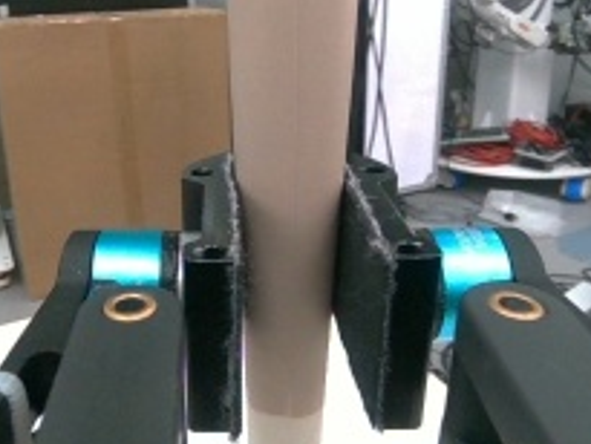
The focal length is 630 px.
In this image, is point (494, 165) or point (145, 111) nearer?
point (145, 111)

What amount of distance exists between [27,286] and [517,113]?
7.348ft

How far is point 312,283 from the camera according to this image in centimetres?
10.1

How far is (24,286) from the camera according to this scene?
196.9 cm

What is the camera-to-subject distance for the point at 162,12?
6.220ft

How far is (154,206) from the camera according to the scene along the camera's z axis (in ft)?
6.594

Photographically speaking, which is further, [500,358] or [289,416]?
[289,416]

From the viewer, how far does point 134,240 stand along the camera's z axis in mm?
86

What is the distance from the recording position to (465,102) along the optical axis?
3.103 m

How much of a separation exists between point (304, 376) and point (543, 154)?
290.3 cm

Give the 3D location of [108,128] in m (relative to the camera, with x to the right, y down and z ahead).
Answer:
(-0.578, -0.288, 1.865)

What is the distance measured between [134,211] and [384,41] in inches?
42.52

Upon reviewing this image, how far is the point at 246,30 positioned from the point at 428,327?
0.045 m

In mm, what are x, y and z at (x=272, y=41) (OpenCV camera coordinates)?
(-3, -24, 81)

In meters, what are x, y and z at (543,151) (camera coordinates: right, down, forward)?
(1.048, -0.308, 2.807)

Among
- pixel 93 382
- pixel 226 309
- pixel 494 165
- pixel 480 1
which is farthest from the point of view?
pixel 494 165

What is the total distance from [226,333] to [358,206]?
0.027 metres

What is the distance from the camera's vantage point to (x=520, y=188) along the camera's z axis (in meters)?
2.865

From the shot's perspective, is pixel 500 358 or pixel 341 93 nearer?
pixel 500 358

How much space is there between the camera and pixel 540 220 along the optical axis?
2.566m

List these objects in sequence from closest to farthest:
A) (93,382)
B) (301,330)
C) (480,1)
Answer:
1. (93,382)
2. (301,330)
3. (480,1)

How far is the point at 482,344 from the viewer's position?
2.69 inches

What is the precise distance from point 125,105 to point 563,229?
1.709 meters
